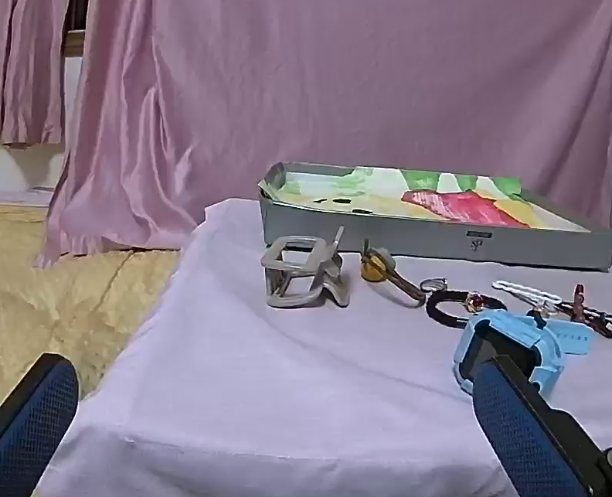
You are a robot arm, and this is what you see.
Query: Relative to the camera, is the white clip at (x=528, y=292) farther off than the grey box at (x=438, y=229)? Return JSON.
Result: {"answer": false}
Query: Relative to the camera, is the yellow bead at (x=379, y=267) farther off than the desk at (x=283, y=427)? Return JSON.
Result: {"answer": true}
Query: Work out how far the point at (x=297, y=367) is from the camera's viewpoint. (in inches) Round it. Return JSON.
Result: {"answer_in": 9}
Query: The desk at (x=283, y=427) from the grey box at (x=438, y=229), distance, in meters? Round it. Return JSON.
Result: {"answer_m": 0.25}
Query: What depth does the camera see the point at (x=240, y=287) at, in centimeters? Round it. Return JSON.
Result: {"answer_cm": 31}
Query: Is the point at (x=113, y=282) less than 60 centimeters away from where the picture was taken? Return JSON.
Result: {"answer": false}
